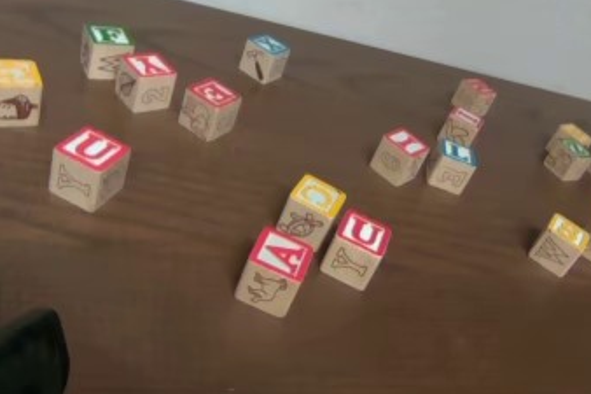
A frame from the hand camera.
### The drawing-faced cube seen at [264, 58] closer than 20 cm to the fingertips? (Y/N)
N

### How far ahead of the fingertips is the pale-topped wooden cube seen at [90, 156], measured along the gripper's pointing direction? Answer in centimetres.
20.0 cm

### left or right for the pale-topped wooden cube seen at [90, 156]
Left

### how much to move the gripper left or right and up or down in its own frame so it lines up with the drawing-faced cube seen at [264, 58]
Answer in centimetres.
6.2 cm to the left / 8.1 cm down

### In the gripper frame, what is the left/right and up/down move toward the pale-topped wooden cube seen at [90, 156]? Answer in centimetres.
13.2 cm to the left / 7.0 cm down

